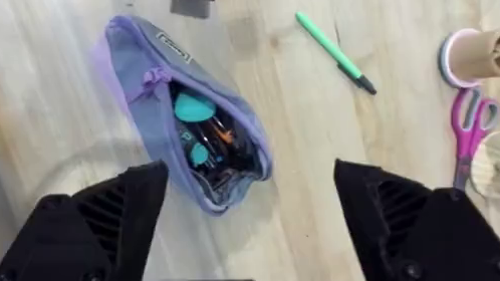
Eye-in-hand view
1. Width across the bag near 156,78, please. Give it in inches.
3.8 in
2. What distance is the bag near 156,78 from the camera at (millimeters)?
312 mm
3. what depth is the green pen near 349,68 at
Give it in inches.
18.1 in
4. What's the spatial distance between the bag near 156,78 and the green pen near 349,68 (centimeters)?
25.6 cm
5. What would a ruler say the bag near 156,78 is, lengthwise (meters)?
0.208 m
